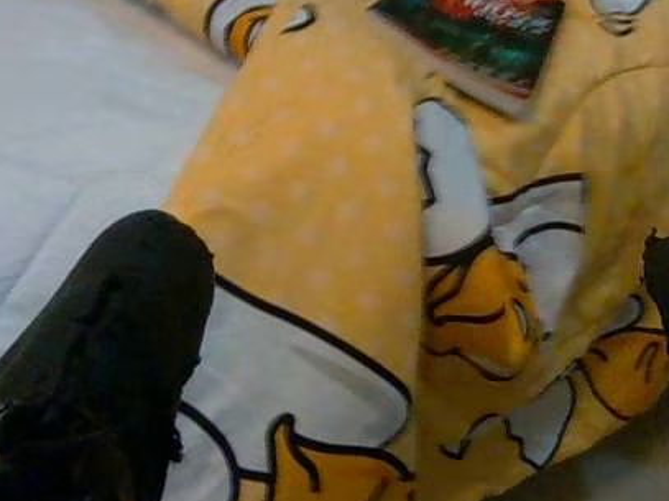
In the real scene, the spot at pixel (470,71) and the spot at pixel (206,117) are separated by 19.1 cm, point to point.
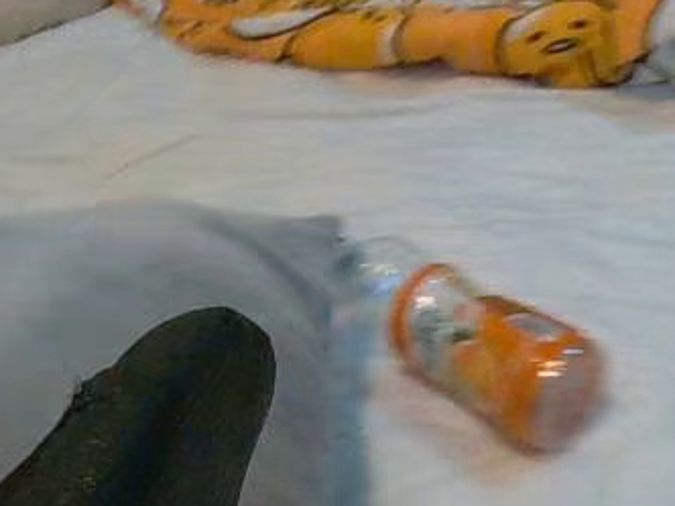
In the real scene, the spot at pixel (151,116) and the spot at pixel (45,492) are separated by 79.8 cm, point to point.
